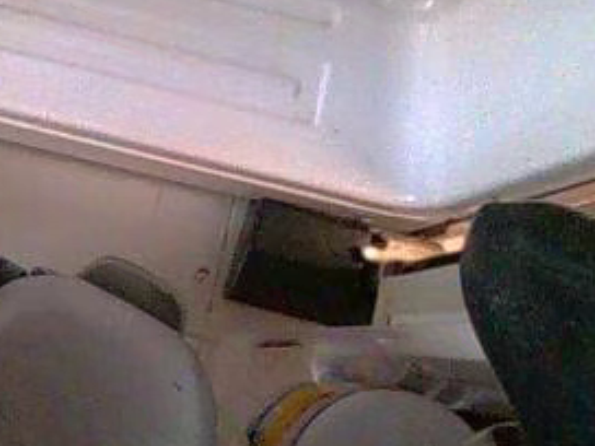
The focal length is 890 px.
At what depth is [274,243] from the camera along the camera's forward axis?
20.97 inches

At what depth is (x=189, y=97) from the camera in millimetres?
448

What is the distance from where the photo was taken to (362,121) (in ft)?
1.491

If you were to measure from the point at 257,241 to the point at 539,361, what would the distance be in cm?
43.9

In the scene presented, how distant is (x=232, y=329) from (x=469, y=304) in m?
0.445

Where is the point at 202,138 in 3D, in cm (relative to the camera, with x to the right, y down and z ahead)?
(-4.9, -4.3, 45.6)

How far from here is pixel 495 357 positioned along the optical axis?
10.4cm

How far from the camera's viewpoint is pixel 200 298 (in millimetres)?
541

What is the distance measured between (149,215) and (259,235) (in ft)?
0.213

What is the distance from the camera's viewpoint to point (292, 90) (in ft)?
1.485

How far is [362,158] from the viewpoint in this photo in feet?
1.508

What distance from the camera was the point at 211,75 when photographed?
44.6 cm

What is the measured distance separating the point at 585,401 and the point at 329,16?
1.251ft

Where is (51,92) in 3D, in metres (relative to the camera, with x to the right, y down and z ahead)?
(-0.124, -0.065, 0.437)

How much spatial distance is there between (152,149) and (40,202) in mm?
80

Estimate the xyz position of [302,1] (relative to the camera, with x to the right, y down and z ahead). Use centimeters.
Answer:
(0.3, -11.1, 44.6)

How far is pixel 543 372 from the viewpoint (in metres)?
0.094
